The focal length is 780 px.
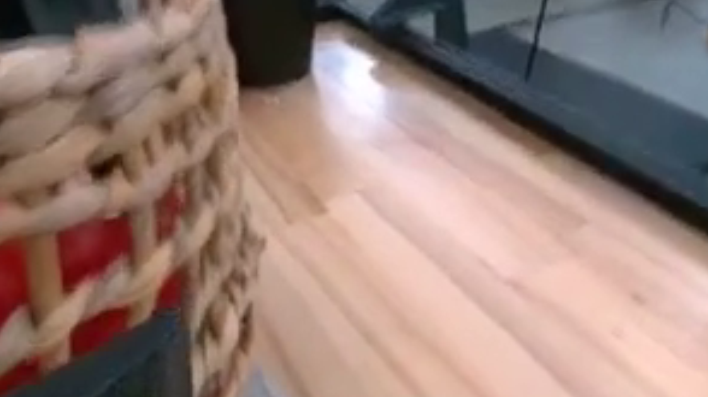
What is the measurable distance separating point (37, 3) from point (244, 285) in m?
0.092

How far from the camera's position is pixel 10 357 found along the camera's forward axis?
0.475 ft

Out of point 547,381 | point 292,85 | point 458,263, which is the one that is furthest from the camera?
point 292,85

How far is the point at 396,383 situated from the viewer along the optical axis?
32.2 cm

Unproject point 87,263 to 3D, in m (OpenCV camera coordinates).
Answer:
(-0.051, 0.013, 0.156)

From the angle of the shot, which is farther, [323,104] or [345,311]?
[323,104]

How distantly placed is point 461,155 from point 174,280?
1.130 ft

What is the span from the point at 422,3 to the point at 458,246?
0.368 meters

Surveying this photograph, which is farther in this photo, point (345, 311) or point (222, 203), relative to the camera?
point (345, 311)

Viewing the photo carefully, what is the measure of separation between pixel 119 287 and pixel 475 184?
0.334m

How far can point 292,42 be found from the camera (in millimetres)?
654

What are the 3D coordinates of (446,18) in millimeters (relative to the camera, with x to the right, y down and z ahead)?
(89, -171, 743)

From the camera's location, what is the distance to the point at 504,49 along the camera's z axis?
334.3 centimetres

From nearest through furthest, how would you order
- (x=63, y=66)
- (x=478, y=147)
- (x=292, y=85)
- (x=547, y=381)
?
(x=63, y=66) < (x=547, y=381) < (x=478, y=147) < (x=292, y=85)

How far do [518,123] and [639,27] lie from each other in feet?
10.831

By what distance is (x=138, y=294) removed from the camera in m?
0.163

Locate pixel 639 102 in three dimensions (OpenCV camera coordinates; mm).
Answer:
(1036, -349, 2779)

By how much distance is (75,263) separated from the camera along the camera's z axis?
6.03 inches

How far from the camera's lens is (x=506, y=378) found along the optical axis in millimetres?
319

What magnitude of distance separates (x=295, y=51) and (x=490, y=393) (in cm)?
41.3

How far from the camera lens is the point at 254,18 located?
62.9 centimetres

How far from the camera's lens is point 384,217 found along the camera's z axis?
444mm

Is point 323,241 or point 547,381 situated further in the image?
point 323,241
